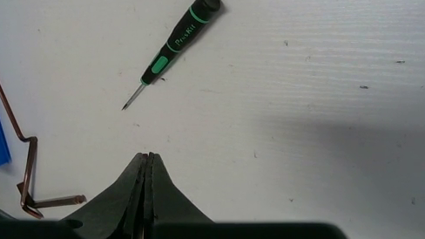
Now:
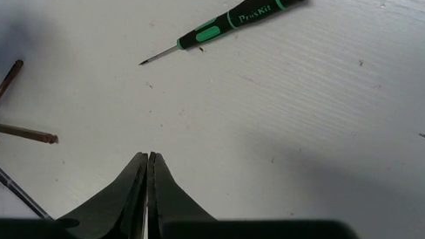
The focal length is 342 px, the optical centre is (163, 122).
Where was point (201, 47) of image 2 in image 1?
[162, 77]
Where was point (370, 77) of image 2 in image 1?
[299, 52]
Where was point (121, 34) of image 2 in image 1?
[101, 89]
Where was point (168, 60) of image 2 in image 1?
[142, 98]
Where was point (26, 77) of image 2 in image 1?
[45, 152]
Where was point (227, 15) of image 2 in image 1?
[167, 44]
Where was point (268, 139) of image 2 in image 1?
[244, 137]
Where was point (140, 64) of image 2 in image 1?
[123, 108]
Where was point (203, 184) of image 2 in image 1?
[209, 198]
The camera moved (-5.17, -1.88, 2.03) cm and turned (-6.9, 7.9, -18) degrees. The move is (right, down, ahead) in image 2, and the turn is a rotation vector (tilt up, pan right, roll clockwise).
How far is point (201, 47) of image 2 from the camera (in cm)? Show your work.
Same point in image 1: (162, 77)
Lens distortion: small
With the camera's turn undone = (162, 77) rotated by (6.9, -7.9, 18) degrees = (136, 29)
Disparity in x = 136 - 201 = -65 px
Pixels from centre = 136 - 163 = -27 px
Depth = (focal length * move right - pixels from centre * move ahead) / disparity = (342 * (-5.17) - (-27) * 2.03) / (-65) = (-1768.14 - (-54.81)) / (-65) = -1713.33 / (-65) = 26.4 cm
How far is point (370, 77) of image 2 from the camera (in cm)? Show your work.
Same point in image 1: (299, 52)
Lens distortion: small
With the camera's turn undone = (299, 52) rotated by (6.9, -7.9, 18) degrees = (271, 51)
Disparity in x = 271 - 370 = -99 px
Pixels from centre = 271 - 163 = 108 px
Depth = (focal length * move right - pixels from centre * move ahead) / disparity = (342 * (-5.17) - 108 * 2.03) / (-99) = (-1768.14 - 219.24) / (-99) = -1987.38 / (-99) = 20.1 cm
